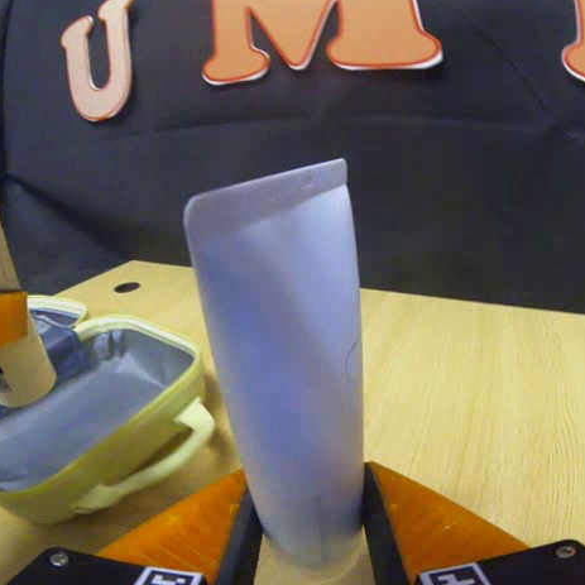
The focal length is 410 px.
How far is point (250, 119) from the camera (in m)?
0.57
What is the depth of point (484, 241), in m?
0.53
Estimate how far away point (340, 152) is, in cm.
54.4
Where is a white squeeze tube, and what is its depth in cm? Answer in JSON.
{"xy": [269, 229], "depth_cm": 7.6}
